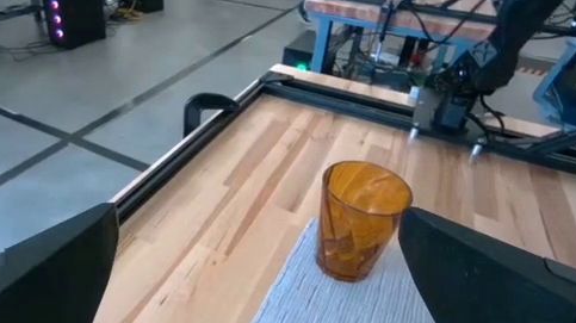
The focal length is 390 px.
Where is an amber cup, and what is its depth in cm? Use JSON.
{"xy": [365, 192], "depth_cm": 45.1}
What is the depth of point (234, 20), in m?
4.584
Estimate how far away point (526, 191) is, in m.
0.611
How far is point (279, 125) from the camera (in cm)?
74.5
